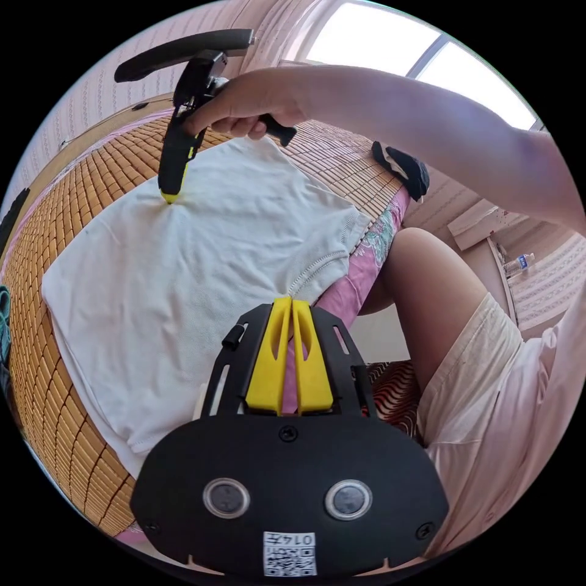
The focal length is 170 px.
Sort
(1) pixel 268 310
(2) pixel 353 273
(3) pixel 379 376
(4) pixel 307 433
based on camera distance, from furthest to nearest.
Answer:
(3) pixel 379 376, (2) pixel 353 273, (1) pixel 268 310, (4) pixel 307 433

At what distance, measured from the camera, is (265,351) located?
0.081 meters

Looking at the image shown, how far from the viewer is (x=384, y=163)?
0.502 m

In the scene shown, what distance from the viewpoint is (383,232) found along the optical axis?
13.32 inches

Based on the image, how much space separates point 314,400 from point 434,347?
0.972ft

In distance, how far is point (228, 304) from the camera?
17.9 centimetres

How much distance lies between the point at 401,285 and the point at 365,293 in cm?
11.9

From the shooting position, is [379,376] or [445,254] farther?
[379,376]

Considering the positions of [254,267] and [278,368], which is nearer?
[278,368]

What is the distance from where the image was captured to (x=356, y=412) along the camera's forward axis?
5.6 centimetres

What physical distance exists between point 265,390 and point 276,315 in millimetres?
49

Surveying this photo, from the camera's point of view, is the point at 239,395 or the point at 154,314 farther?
the point at 154,314

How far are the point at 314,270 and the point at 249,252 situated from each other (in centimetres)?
8.8

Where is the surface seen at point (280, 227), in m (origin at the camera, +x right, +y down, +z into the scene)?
(-0.022, -0.103, 0.236)

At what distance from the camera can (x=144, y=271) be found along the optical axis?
0.516 feet

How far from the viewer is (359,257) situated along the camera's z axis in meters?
0.273

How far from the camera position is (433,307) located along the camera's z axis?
25.3 centimetres

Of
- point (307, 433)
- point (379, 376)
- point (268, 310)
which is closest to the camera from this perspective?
point (307, 433)

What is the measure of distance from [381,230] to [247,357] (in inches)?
15.06

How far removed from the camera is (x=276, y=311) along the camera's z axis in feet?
0.355

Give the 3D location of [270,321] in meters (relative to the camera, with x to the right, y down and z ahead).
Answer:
(-0.014, 0.013, 0.099)

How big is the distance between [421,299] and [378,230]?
17.0 cm

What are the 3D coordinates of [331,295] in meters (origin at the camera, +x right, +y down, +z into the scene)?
(0.048, -0.005, 0.228)
